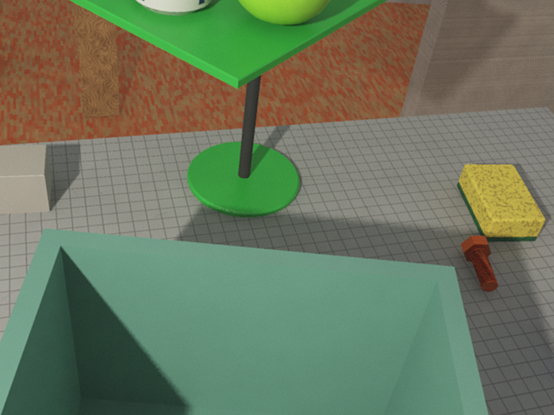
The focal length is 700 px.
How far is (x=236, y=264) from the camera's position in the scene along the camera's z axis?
1.415ft

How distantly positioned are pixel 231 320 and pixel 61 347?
0.366ft

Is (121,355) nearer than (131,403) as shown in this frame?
Yes

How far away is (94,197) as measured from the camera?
0.706 metres

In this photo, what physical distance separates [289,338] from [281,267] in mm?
71

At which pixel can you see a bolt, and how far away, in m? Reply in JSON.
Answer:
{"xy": [480, 261], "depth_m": 0.675}

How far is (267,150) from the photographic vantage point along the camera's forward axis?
2.566 feet

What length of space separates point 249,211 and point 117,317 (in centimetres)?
25.8

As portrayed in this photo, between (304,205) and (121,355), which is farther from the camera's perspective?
(304,205)

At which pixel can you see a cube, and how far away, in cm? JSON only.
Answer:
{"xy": [21, 179], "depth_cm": 65.0}

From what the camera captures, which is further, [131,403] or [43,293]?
[131,403]

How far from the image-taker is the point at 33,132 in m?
2.089

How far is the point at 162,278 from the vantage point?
442 mm

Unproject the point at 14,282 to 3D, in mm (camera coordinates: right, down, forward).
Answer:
(-231, 66, 614)

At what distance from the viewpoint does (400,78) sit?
2564 millimetres

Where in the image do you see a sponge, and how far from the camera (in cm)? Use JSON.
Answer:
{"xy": [499, 203], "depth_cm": 72.2}

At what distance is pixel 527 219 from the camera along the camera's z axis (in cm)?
70.8

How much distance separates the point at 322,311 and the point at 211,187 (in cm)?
29.6

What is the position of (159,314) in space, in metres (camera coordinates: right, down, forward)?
(-0.078, 0.072, 0.466)

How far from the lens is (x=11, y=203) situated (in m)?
0.666
